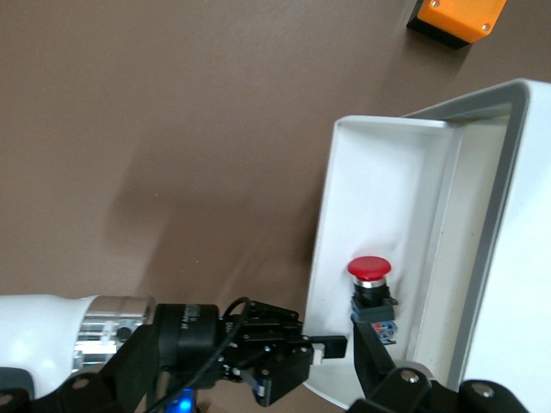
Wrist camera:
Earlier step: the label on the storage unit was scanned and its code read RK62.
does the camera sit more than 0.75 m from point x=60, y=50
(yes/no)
No
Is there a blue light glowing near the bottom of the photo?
Yes, there is.
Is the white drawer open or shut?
Open
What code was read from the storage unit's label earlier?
RK62
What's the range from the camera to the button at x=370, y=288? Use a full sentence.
The button at x=370, y=288 is at a depth of 0.295 m.
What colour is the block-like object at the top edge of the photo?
Orange and black
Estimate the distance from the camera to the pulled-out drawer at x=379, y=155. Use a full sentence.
Measured from the camera, the pulled-out drawer at x=379, y=155 is 0.279 m away.
